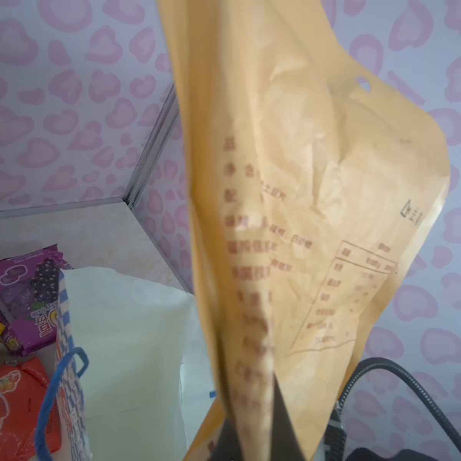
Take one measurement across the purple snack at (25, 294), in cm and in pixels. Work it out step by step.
Real size ≈ 14.9 cm
Endpoints: (15, 257), (40, 348)
Size in pixels = √((40 - 15)² + (348 - 257)²) = 94 px
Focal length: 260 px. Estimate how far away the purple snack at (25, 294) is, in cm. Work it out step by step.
Depth = focal length × real size / size in pixels = 260 × 14.9 / 94 = 41.2 cm
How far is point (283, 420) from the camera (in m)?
0.066
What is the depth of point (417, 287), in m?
0.472
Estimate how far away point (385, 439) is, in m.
0.559
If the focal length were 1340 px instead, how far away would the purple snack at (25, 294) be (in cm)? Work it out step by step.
Depth = focal length × real size / size in pixels = 1340 × 14.9 / 94 = 212.4 cm
